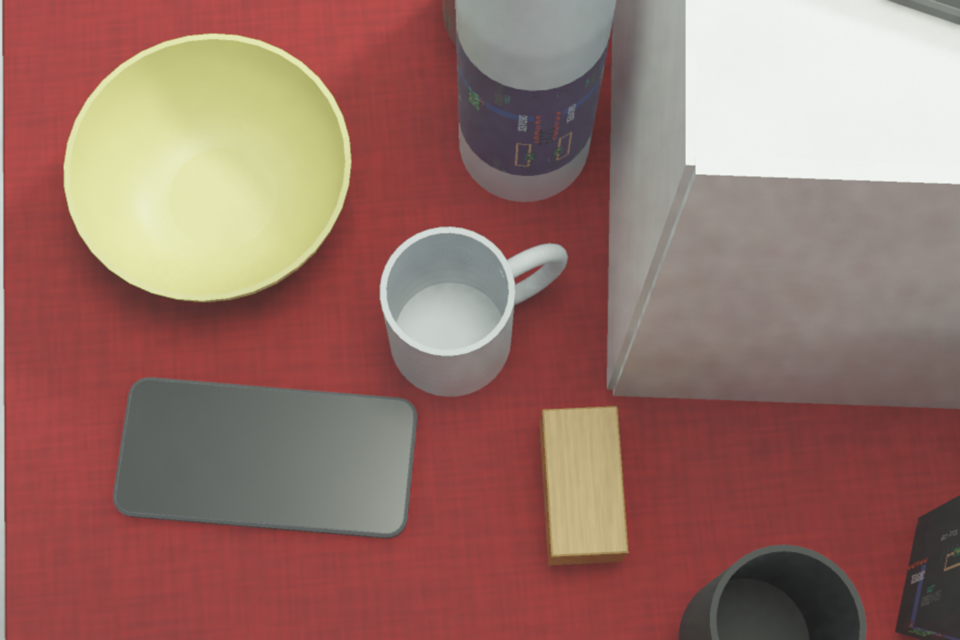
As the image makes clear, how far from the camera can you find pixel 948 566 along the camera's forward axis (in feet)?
2.39

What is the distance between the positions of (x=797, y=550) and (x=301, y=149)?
1.187 ft

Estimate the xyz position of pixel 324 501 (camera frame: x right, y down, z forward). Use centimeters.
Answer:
(-8.4, 9.8, 80.9)

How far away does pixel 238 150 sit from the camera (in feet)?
2.86

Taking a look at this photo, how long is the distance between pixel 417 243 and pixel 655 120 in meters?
0.18

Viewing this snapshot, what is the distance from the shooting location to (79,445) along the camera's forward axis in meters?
0.83

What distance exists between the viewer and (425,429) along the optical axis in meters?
0.83

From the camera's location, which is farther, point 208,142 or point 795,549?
point 208,142

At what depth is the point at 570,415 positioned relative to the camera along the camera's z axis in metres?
0.79

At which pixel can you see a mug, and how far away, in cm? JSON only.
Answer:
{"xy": [457, 306], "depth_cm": 84.5}

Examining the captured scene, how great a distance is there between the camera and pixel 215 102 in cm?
86.7

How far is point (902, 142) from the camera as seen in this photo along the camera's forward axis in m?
0.52

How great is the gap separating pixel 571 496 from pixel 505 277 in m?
0.12

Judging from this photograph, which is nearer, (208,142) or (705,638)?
(705,638)

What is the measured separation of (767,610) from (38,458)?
0.40 meters

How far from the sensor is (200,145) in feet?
2.86

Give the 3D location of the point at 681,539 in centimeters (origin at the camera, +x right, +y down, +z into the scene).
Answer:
(10.9, 11.9, 81.2)

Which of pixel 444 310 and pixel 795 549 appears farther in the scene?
pixel 444 310

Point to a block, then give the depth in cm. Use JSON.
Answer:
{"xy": [583, 486], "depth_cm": 78.2}
